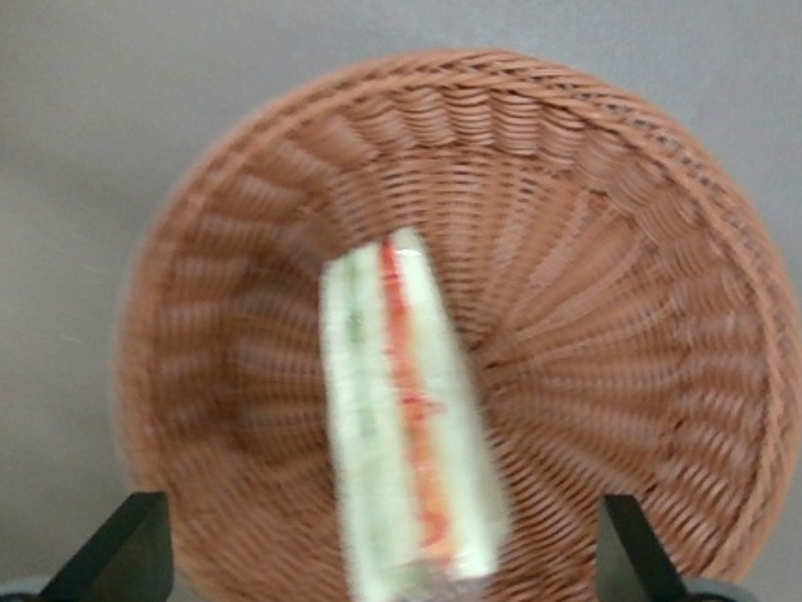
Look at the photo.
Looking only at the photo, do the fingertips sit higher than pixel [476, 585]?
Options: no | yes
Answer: yes
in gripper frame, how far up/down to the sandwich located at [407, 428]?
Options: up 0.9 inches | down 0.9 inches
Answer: down 0.9 inches
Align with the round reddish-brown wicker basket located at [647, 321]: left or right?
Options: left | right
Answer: right
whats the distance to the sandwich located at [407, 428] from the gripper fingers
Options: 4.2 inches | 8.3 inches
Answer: 4.2 inches
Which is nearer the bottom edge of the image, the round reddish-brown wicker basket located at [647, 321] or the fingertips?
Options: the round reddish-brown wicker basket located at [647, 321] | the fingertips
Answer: the fingertips
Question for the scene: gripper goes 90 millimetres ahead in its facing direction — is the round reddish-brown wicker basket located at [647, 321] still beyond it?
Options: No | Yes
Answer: Yes
